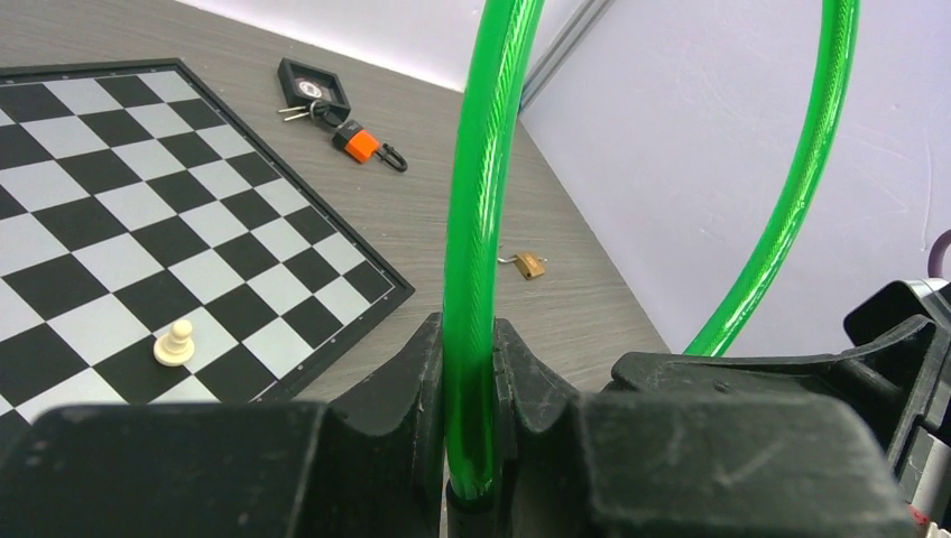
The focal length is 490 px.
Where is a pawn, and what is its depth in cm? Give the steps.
Pixel: (174, 342)
Edge pixels: (160, 363), (192, 329)
Span in the image = sqrt((192 - 160)^2 + (363 - 329)^2) = 47 px
True span: about 2.9 cm
Depth = focal length * true span / span in the image = 490 * 2.9 / 47 = 30.2 cm
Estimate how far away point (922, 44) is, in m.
0.541
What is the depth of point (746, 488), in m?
0.031
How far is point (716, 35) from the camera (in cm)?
69.7
